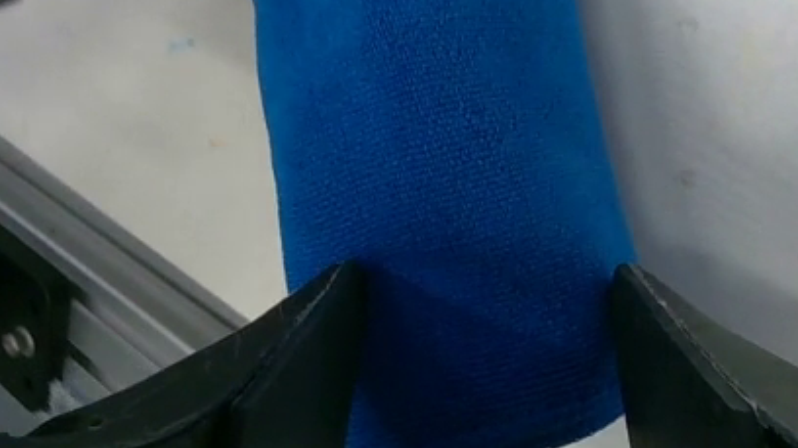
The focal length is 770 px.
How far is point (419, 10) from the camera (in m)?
0.146
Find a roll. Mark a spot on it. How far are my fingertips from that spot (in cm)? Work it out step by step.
Where the fingertips would meet: pixel (485, 283), depth ≈ 14.9 cm
Roll: pixel (419, 81), depth ≈ 14.4 cm
Ahead = object depth - fingertip depth = 14.4 - 14.9 = -0.5 cm
Right of the fingertips ≈ -1.2 cm
Down from the fingertips ≈ -3.8 cm
Total distance = √(ahead² + right² + down²) = √((-0.5)² + (-1.2)² + (-3.8)²) = 4.0 cm
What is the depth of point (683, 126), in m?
0.180
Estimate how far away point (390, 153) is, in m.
0.143
